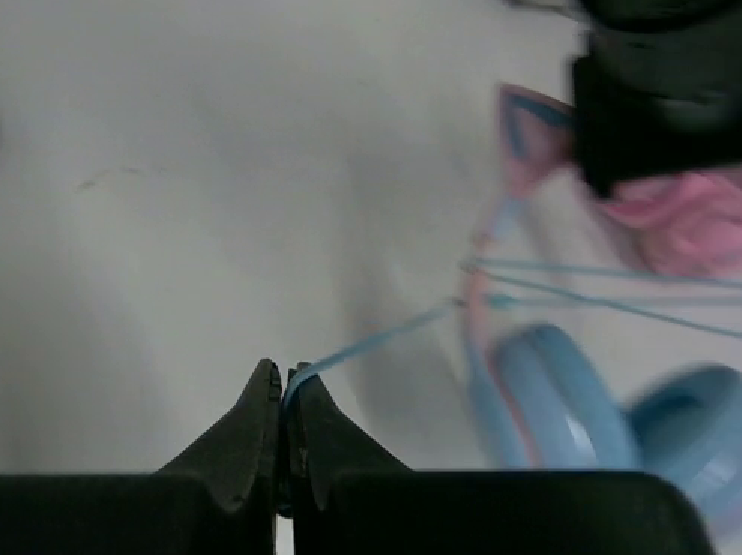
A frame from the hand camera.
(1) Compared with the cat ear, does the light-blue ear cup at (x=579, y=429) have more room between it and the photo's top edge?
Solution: yes
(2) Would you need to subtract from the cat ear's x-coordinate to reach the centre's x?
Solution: yes
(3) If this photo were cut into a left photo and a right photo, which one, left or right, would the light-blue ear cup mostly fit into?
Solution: right
